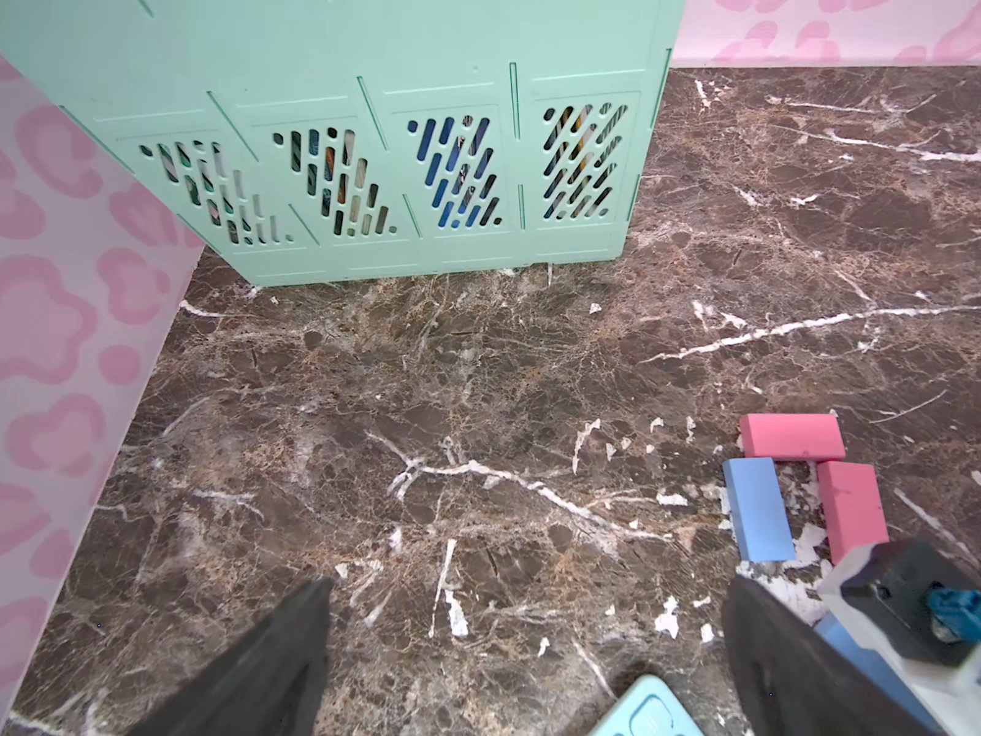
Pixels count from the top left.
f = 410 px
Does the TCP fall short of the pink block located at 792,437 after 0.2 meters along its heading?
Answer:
nope
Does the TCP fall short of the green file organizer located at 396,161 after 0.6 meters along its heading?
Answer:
nope
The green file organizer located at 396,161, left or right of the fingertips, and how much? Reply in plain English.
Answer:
0.082 meters to the left or so.
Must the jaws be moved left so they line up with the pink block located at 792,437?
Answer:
nope
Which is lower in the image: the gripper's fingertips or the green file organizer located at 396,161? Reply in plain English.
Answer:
The gripper's fingertips are lower in the image.
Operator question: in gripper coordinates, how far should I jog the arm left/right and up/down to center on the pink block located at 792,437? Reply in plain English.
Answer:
You'd move 0.183 meters to the right and 0.080 meters down.
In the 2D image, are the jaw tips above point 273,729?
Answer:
Yep.
